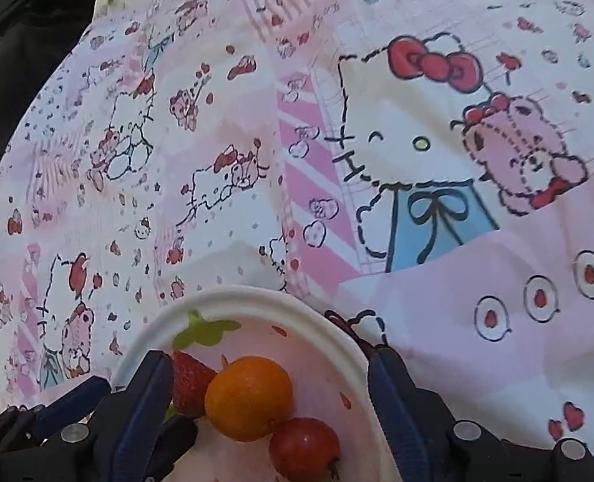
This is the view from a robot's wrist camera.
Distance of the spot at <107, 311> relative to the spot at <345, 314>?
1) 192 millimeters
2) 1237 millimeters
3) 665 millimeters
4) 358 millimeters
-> 1
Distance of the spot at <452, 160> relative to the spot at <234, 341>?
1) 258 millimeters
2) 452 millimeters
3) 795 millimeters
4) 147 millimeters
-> 4
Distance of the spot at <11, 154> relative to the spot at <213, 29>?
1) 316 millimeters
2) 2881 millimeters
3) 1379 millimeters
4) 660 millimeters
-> 1
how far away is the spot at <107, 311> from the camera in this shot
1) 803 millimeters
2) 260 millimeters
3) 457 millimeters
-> 2
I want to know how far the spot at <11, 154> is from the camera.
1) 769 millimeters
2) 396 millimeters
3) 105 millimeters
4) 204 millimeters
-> 2
